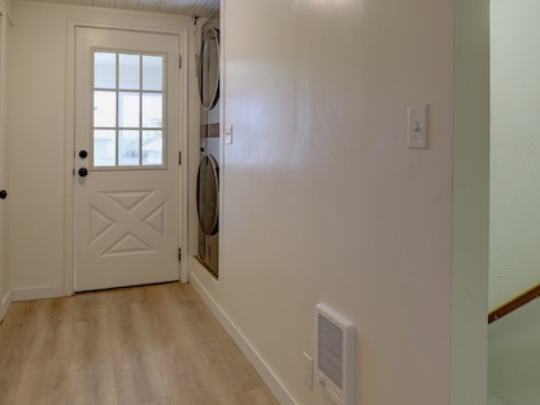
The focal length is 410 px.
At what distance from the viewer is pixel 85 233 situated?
330 centimetres

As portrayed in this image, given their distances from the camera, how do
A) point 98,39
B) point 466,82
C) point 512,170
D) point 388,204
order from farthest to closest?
1. point 98,39
2. point 512,170
3. point 388,204
4. point 466,82

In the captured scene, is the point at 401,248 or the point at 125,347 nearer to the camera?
the point at 401,248

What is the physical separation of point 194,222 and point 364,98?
2.50 metres

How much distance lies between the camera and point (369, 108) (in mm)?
1400

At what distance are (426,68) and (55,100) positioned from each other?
2.91 m

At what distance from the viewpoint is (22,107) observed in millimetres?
2978

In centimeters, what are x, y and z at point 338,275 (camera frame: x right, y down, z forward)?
(25, 27, 160)

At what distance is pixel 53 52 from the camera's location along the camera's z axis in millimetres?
3047

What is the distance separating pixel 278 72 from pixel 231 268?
1.30 meters

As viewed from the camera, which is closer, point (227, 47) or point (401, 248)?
point (401, 248)

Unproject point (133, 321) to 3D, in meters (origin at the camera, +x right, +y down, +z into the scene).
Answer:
(-0.97, 0.83, 2.83)

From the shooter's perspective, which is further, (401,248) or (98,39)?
(98,39)

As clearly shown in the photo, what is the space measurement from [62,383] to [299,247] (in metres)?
1.40

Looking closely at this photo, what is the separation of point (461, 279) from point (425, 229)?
15 centimetres

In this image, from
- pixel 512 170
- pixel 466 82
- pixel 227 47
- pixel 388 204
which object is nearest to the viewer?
pixel 466 82

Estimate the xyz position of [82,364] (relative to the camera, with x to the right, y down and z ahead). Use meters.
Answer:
(-1.05, 0.90, 2.23)

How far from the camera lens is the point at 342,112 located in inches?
60.7

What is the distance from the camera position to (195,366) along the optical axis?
7.54ft

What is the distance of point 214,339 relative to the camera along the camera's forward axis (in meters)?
2.65

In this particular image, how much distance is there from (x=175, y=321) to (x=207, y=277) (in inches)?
18.8

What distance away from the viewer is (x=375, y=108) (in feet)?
4.49

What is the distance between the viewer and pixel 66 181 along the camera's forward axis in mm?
3183
